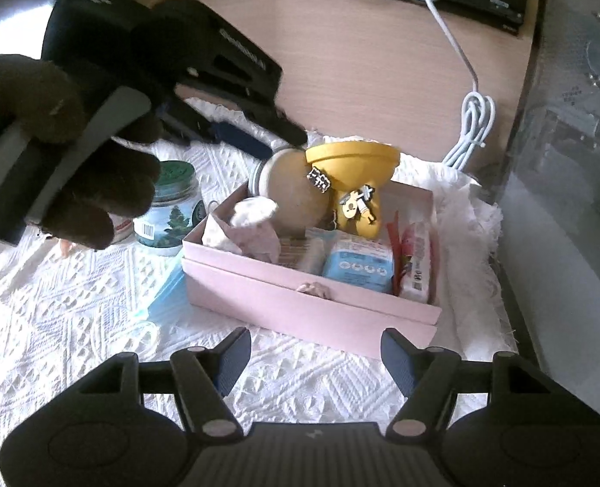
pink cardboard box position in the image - (310,307)
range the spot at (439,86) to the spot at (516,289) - 11.0 in
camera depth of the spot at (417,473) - 1.6 in
